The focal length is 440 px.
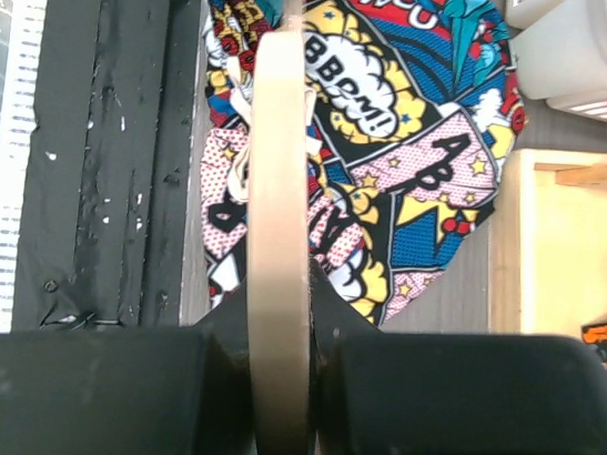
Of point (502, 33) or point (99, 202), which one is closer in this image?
point (99, 202)

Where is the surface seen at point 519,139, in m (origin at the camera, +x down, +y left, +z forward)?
(-0.106, -0.260, 0.518)

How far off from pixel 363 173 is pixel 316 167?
0.047 metres

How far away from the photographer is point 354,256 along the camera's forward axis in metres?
0.437

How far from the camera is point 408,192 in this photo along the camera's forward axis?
0.434 meters

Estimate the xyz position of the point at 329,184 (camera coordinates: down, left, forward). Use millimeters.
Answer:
(-43, -25, 433)

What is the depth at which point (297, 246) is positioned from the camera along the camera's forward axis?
6.7 centimetres

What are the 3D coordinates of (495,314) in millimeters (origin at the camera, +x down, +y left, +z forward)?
(99, -219, 499)

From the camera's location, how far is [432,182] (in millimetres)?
436

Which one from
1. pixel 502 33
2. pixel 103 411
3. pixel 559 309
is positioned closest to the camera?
pixel 103 411

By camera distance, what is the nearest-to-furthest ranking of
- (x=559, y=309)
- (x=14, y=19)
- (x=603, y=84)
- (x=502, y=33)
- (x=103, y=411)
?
(x=103, y=411) → (x=14, y=19) → (x=603, y=84) → (x=502, y=33) → (x=559, y=309)

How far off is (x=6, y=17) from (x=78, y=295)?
9.77 inches

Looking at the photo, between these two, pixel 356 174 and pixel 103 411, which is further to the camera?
pixel 356 174

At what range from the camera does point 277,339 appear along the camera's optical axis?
6.6 cm

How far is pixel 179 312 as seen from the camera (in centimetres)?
41.6

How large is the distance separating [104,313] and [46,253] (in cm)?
7.3

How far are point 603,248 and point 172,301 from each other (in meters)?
0.525

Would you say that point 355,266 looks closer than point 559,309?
Yes

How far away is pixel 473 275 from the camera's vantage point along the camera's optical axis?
0.502 m

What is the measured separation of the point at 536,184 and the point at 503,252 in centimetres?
10.3

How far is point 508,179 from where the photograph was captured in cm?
47.6

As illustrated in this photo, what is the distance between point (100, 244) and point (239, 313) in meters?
0.341

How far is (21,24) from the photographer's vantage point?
36.4 centimetres
